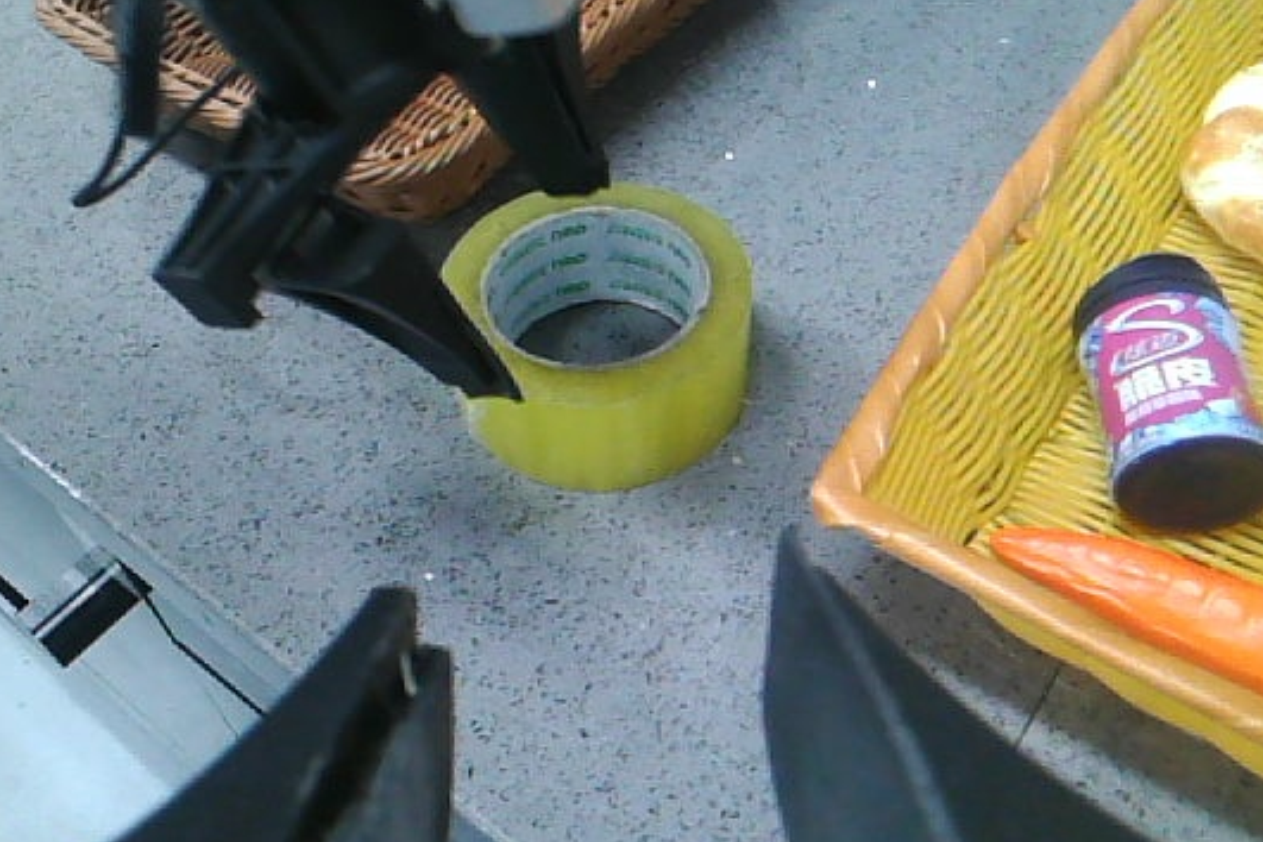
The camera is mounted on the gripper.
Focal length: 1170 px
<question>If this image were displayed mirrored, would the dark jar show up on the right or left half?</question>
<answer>Left.</answer>
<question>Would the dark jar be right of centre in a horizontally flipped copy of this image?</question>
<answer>No.</answer>
